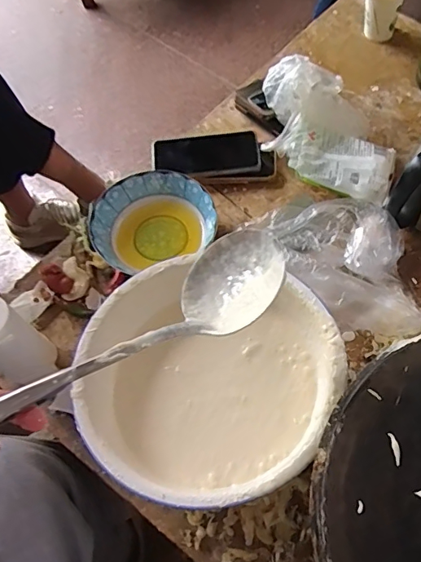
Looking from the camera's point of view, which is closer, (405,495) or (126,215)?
(405,495)

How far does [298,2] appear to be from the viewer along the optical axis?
163.4cm

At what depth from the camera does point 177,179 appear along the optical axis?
0.732 meters

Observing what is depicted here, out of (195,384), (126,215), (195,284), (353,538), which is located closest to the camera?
(353,538)

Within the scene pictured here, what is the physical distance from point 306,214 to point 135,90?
108.1cm

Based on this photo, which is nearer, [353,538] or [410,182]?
[353,538]

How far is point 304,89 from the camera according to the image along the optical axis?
73.7cm

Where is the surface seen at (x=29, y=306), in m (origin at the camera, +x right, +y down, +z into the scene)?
(-0.231, 0.044, 0.686)

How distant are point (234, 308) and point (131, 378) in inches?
7.98

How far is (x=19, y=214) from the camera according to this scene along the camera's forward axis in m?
1.273

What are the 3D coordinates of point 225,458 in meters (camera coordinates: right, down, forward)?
(0.020, 0.203, 0.510)

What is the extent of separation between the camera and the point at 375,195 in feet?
2.272

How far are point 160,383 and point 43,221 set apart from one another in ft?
2.693

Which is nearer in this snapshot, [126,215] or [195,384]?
[195,384]

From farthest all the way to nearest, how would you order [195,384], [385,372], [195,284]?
[195,384] → [195,284] → [385,372]

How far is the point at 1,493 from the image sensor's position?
18.85 inches

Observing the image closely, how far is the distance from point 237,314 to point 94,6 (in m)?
1.704

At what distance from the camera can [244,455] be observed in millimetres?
508

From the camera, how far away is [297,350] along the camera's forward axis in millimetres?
563

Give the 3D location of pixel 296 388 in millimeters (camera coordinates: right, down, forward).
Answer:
(107, 132, 540)

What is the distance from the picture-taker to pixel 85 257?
0.723 m

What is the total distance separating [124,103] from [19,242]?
52.9 cm

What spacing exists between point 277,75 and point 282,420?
0.515 metres
